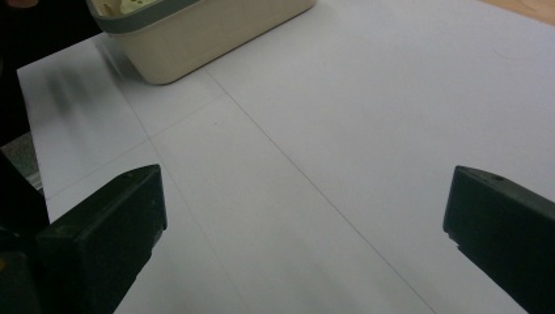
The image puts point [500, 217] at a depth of 0.07 m.
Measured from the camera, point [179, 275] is 0.21 m away.
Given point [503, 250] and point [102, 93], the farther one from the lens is point [102, 93].
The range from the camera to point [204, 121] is 0.29 m.
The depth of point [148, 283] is 0.20 m.
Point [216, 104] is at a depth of 0.30 m.
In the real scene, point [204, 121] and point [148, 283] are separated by 0.15 m, point to point.
